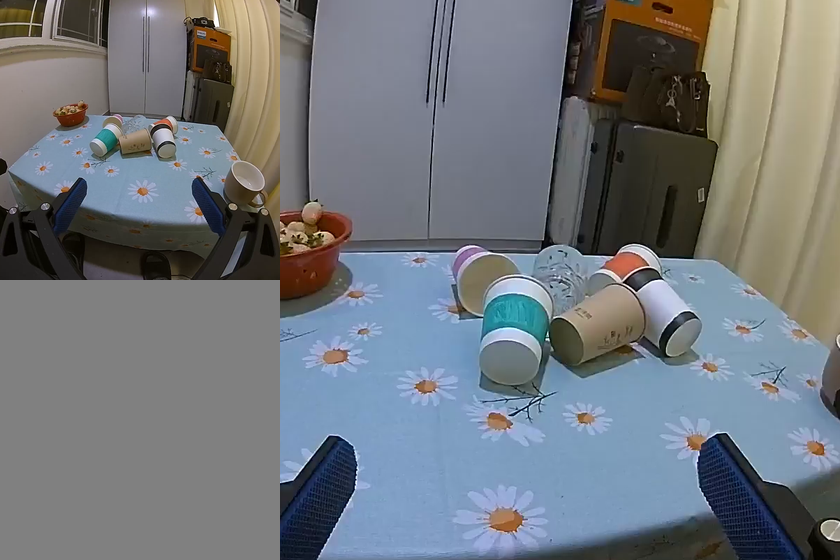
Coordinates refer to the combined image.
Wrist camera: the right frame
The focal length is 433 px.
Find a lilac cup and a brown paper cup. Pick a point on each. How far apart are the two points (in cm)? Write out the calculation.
Lilac cup: at (476, 277), depth: about 48.1 cm
Brown paper cup: at (598, 323), depth: about 41.7 cm
Offset across the image: about 13.7 cm
Depth offset = 48.1 - 41.7 = 6.4 cm
Total distance = sqrt(offset across the image^2 + depth offset^2) = sqrt(13.7^2 + 6.4^2) = 15.1 cm
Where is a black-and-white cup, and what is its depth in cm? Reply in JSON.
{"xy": [668, 308], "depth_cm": 45.5}
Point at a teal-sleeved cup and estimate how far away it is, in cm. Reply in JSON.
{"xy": [515, 329], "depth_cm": 37.7}
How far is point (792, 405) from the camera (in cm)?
40.6
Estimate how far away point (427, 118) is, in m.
1.521
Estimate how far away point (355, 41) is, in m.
1.291
